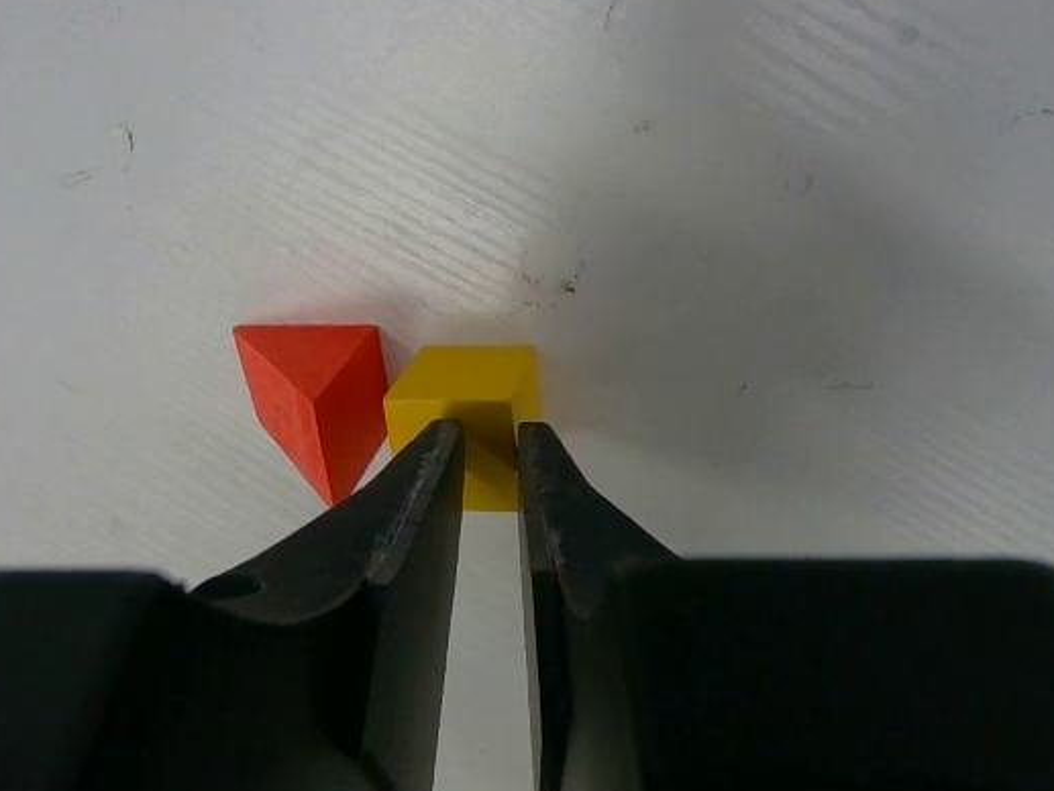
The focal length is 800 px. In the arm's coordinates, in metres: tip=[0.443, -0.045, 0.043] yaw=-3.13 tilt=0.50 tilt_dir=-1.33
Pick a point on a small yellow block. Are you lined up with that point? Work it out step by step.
Small yellow block: pixel (484, 388)
Spot straight below the gripper: (490, 436)
Error right in the picture ~ -0.001 m
Error up in the picture ~ 0.008 m
Picture right, in the arm's axes = (cos(yaw), sin(yaw)) = (cos(-3.13), sin(-3.13)) = (-1.000, -0.012)
Picture up, in the arm's axes = (-sin(yaw), cos(yaw)) = (0.012, -1.000)
Move = error right * picture right + error up * picture up = -0.001 * (-1.000, -0.012) + 0.008 * (0.012, -1.000) = (0.001, -0.008) m
Goal = tip + move = (0.443, -0.045) + (0.001, -0.008) = (0.444, -0.053) m
Distance to move = sqrt(0.001**2 + (-0.008)**2) = 0.008 m
Lined up (within 0.02 m)? 0.008 < 0.02, so yes
